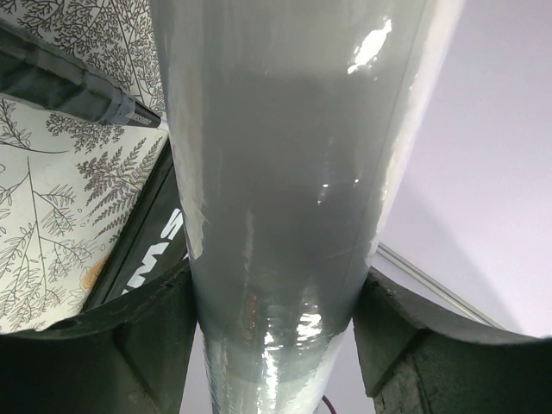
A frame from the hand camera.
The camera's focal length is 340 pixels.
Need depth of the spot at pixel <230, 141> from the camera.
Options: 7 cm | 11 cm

7 cm

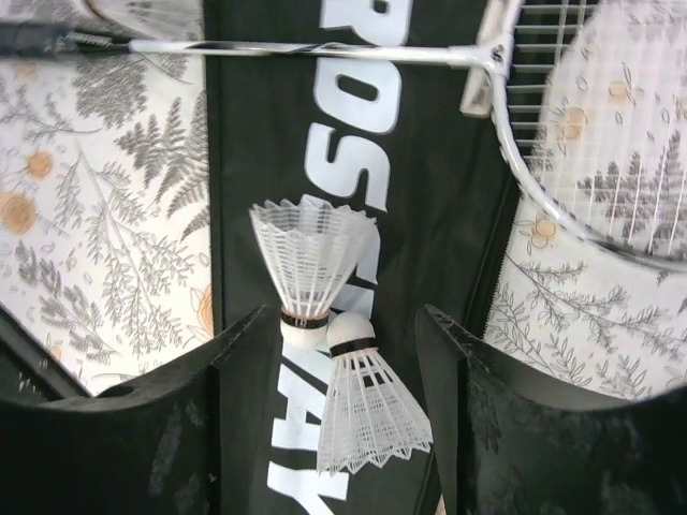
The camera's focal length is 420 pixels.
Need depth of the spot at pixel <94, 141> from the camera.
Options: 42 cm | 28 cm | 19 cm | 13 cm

28 cm

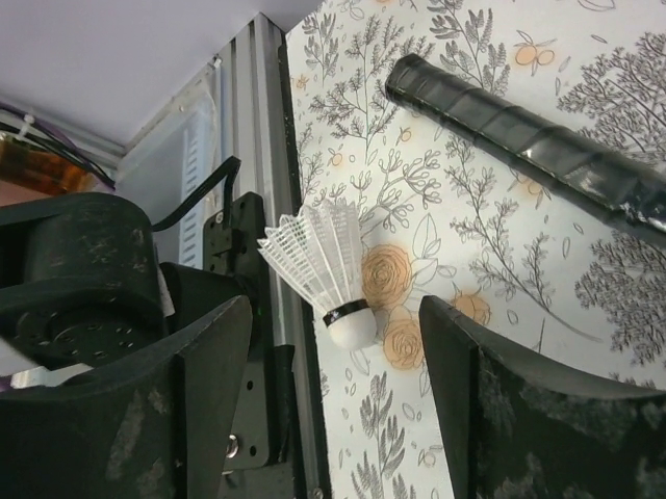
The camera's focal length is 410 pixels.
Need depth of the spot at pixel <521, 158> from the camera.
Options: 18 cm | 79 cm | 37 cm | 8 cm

18 cm

